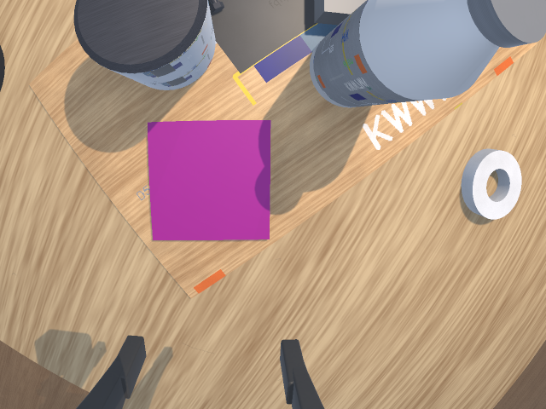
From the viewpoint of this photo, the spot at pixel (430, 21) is 12 centimetres away.
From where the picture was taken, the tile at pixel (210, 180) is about 29 centimetres away.
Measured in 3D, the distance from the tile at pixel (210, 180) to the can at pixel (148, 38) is 14 centimetres.
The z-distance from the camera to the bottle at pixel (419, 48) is 13 centimetres.
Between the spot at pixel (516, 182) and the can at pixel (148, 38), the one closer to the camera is the can at pixel (148, 38).
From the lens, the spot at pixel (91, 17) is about 16 centimetres away.
